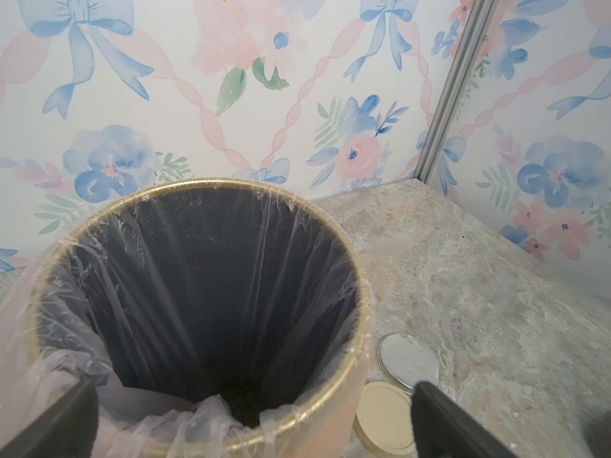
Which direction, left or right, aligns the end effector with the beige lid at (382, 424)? right
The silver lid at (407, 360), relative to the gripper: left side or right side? right
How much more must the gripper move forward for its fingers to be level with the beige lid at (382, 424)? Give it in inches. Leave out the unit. 6.8
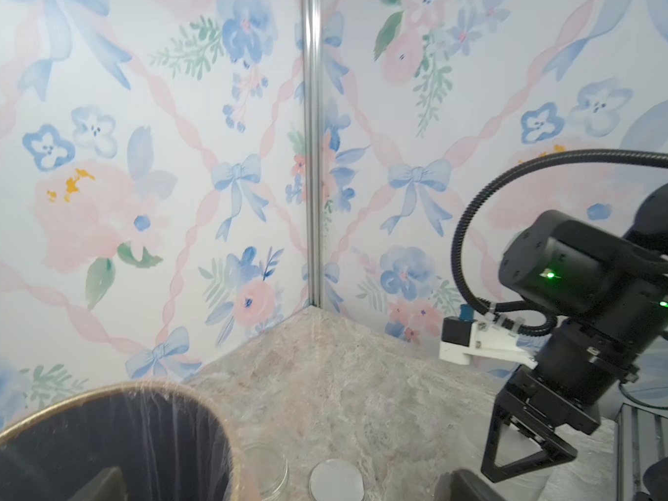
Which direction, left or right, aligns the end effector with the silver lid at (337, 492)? right
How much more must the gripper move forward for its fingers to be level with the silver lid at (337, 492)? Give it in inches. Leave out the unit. 9.6
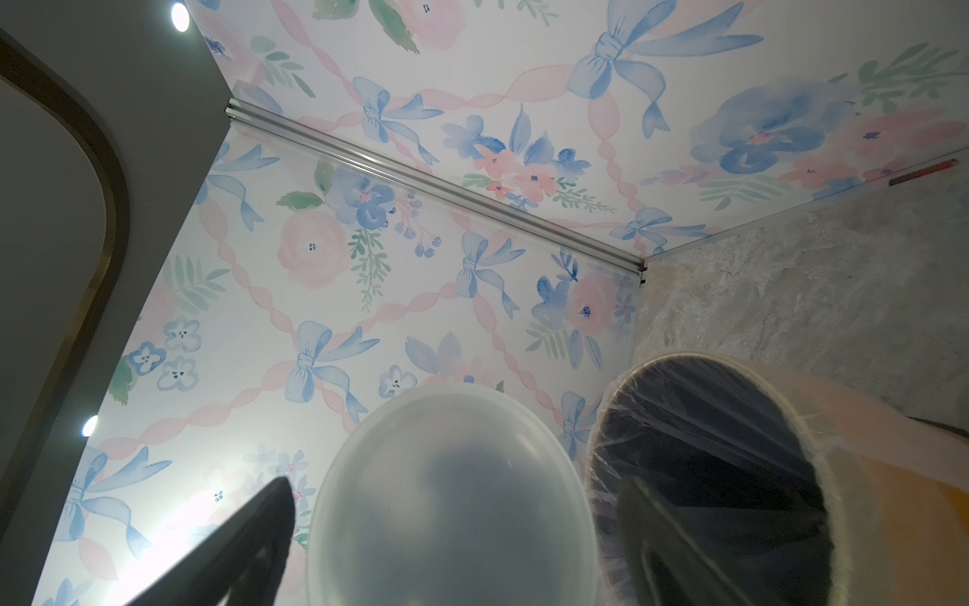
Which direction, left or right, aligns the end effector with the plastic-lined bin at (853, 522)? right
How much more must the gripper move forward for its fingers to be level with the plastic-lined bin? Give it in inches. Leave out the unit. 1.9
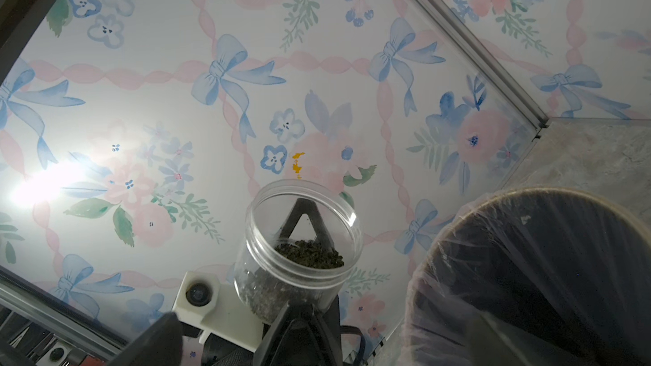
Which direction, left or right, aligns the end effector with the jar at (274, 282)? left
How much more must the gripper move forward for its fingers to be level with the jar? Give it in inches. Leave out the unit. 3.0
